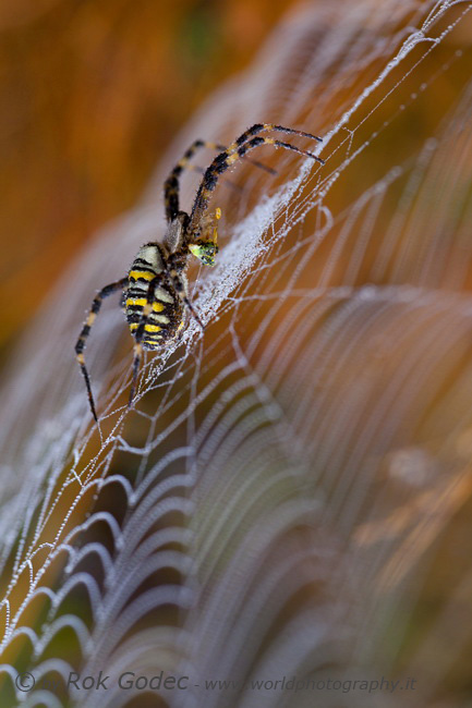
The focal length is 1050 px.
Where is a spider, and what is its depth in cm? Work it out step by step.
Position in the image: (173, 254)
Endpoints: (88, 400), (256, 123)
Size in the image = sqrt((256 - 88)**2 + (400 - 123)**2) = 324 px
Physical size ~ 3.2 cm
Depth = focal length * physical size / size in the image = 1050 * 3.2 / 324 = 10.4 cm
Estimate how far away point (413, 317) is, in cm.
13.8
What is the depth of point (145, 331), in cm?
10.0
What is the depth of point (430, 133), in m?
0.133
